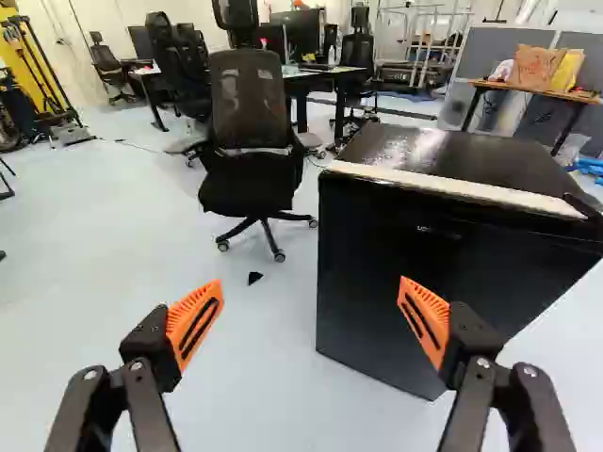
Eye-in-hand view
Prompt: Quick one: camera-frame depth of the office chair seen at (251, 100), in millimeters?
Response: 1003 mm

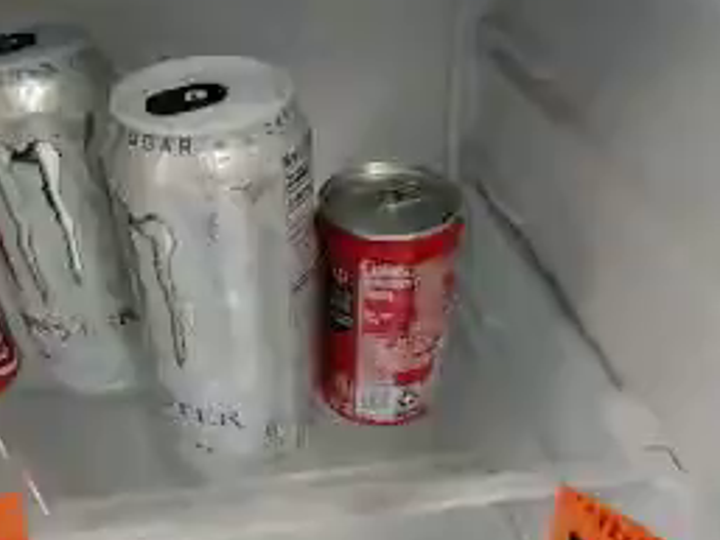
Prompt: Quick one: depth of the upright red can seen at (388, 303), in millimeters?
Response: 260 mm

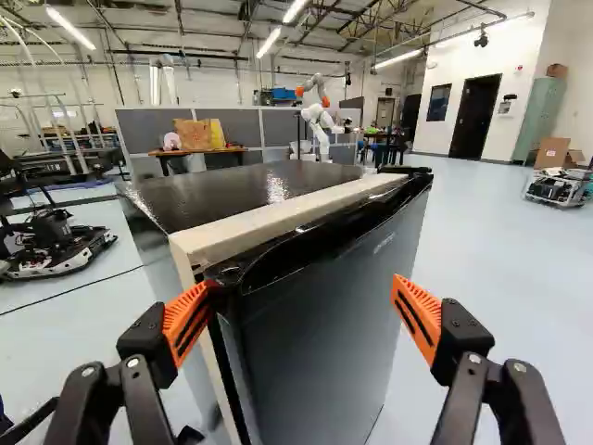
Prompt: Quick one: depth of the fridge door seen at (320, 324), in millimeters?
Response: 246 mm

